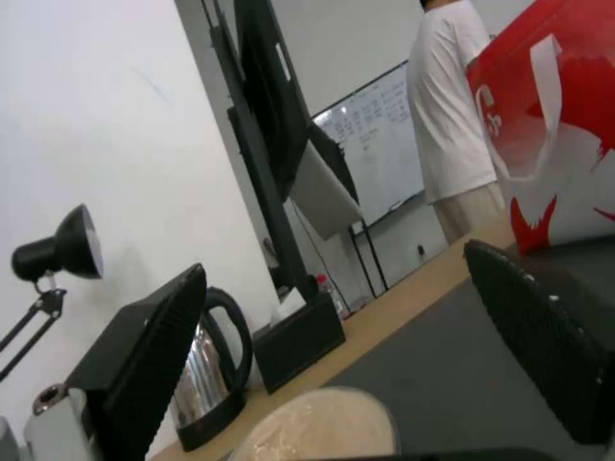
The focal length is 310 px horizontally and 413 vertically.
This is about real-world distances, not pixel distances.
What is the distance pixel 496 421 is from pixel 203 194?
0.789m

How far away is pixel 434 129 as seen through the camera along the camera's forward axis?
1387mm

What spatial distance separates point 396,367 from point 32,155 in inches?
38.92

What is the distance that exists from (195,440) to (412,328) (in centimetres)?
52.4

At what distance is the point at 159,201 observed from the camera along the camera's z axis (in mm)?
867

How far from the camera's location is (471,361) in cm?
39.9

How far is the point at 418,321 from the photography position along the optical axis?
1.962ft

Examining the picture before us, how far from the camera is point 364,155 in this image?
2.964 metres

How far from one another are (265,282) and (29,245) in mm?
548

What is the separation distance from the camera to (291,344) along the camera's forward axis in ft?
2.531

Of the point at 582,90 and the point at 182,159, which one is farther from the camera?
the point at 182,159

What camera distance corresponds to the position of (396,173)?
118.25 inches

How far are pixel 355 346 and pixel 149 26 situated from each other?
858 millimetres

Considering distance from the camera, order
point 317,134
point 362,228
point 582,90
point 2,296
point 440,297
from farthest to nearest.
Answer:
point 362,228, point 317,134, point 2,296, point 440,297, point 582,90

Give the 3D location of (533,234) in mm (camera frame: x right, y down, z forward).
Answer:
(408, 0, 556)

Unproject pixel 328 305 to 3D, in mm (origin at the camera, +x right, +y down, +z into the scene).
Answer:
(54, 134, 785)

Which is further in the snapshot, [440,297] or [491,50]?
[440,297]

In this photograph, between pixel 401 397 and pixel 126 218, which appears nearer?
pixel 401 397

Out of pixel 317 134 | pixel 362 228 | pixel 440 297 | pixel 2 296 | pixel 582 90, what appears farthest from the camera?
pixel 362 228

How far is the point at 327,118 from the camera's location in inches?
115.15

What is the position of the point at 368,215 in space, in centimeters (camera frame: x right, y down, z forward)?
(58.2, -13.5, 297.5)

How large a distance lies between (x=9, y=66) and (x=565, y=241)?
1304 mm

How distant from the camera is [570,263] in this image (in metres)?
0.462
